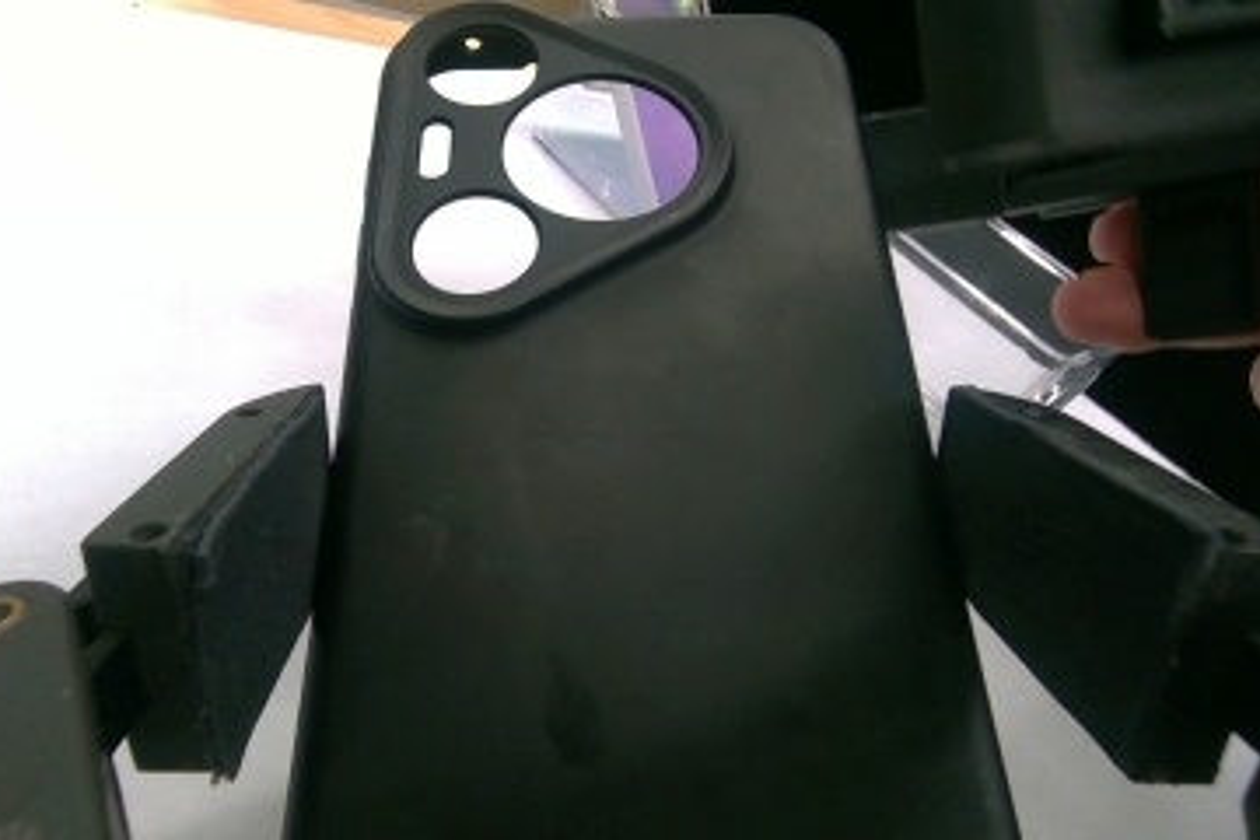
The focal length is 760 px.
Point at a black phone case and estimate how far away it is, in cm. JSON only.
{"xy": [642, 649], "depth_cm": 8.4}
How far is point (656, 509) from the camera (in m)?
0.089
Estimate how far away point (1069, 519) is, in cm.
7.5
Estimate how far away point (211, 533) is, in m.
0.067
